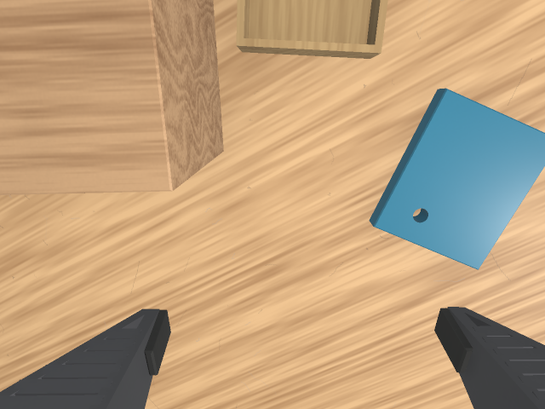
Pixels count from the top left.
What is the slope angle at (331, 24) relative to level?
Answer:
approx. 0°
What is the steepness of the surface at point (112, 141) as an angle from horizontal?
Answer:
approx. 0°
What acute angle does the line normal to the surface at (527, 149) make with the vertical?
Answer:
approx. 0°
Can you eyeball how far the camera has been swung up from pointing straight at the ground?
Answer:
approx. 16°
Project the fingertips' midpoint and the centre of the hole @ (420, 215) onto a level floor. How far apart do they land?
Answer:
approx. 5.5 cm
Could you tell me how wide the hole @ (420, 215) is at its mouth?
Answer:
approx. 0.7 cm
